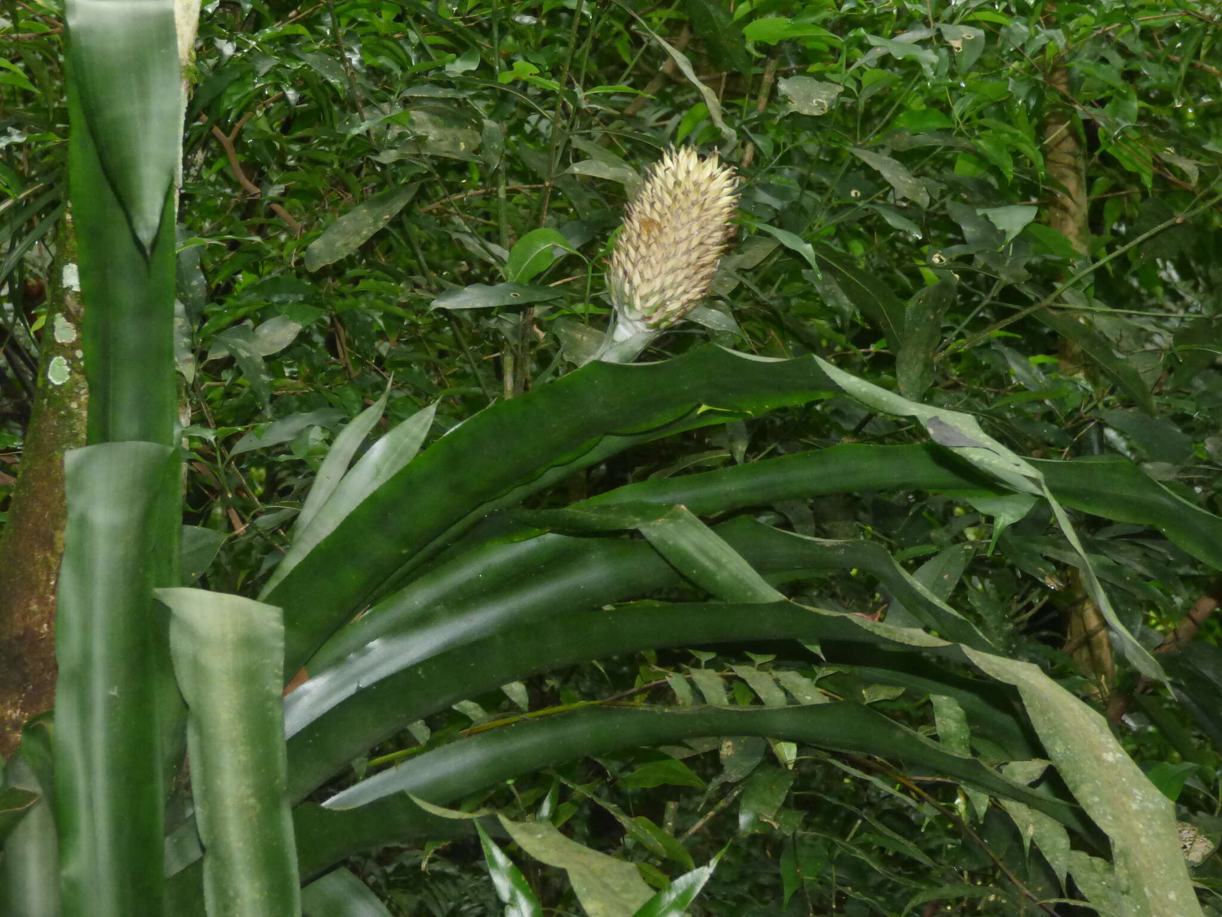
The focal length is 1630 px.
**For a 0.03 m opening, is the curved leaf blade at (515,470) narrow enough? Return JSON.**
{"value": false}

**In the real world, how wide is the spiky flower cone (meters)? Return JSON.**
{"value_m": 0.08}

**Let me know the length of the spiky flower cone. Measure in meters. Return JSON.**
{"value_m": 0.16}

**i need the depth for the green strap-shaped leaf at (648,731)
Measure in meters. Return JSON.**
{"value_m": 1.23}

